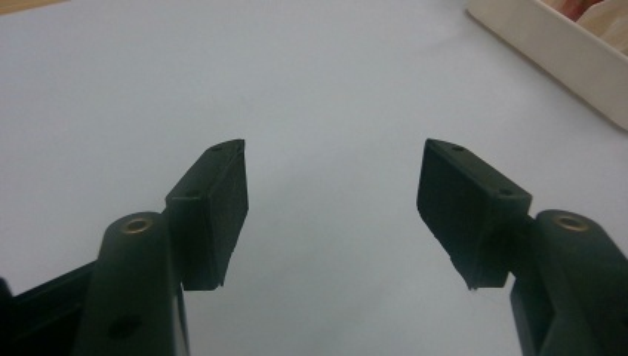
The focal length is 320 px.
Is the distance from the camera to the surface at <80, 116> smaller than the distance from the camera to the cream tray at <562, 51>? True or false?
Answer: true
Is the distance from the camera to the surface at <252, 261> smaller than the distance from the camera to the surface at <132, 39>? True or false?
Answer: true
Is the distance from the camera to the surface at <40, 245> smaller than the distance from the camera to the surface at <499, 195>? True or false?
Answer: false
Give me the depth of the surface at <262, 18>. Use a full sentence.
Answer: The surface at <262, 18> sits 0.314 metres from the camera.
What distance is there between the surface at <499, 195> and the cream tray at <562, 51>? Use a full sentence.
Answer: The actual distance between the surface at <499, 195> and the cream tray at <562, 51> is close to 0.299 metres.
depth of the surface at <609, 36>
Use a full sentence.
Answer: Seen from the camera, the surface at <609, 36> lies at a depth of 0.274 metres.
